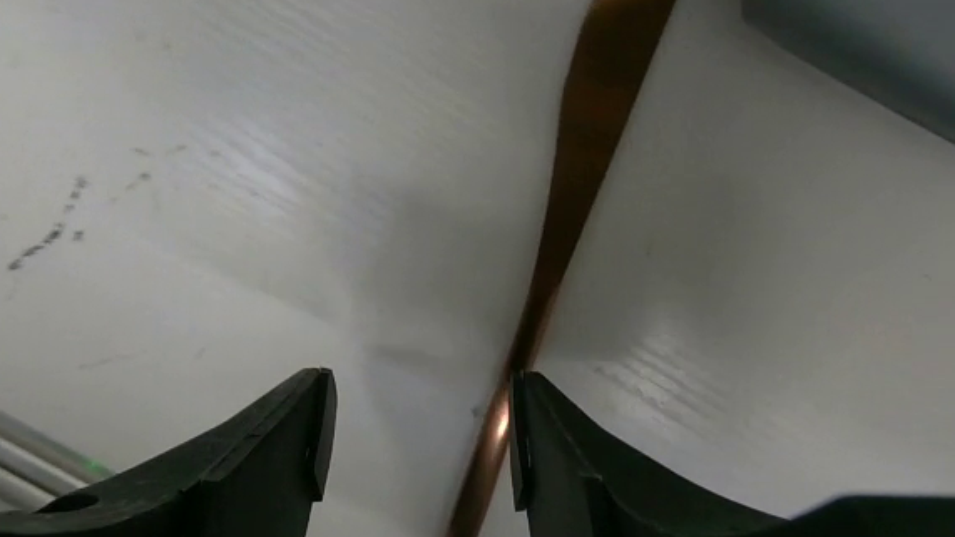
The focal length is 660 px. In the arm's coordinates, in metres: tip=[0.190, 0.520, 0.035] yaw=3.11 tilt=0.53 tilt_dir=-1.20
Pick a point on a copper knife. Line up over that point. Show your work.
Copper knife: pixel (633, 5)
Going straight down, the gripper lands at: (435, 357)
Error right in the image: about 0.040 m
Error up in the image: about 0.079 m
Image right, in the arm's axes = (cos(yaw), sin(yaw)) = (cos(3.11), sin(3.11)) = (-1.000, 0.032)
Image up, in the arm's axes = (-sin(yaw), cos(yaw)) = (-0.032, -1.000)
Move = error right * image right + error up * image up = 0.040 * (-1.000, 0.032) + 0.079 * (-0.032, -1.000) = (-0.043, -0.078) m
New position = tip + move = (0.190, 0.520) + (-0.043, -0.078) = (0.147, 0.442) m
Distance to move = sqrt((-0.043)^2 + (-0.078)^2) = 0.089 m
Already lined up (within 0.02 m)? 0.089 >= 0.02, so no
